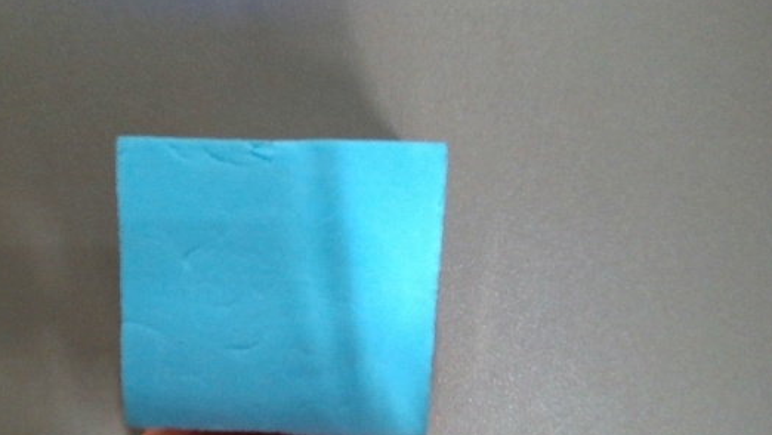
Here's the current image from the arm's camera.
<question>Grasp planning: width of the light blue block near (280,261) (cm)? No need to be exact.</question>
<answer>Around 6 cm.</answer>
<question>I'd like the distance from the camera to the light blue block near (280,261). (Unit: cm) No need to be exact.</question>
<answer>Around 11 cm.</answer>
